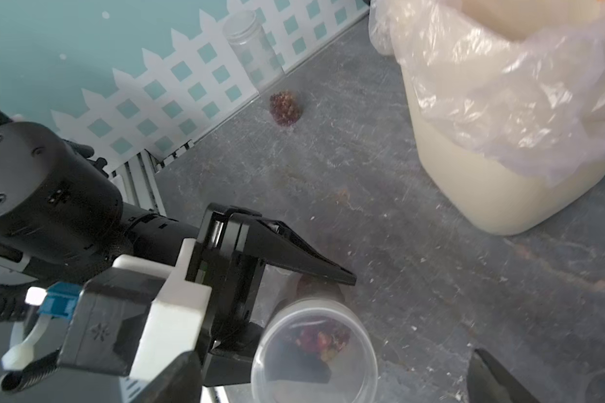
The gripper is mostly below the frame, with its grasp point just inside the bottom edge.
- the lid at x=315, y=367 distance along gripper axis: 3.0 centimeters.
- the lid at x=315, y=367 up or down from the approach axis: Down.
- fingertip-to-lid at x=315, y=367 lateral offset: 0.9 centimeters to the left.
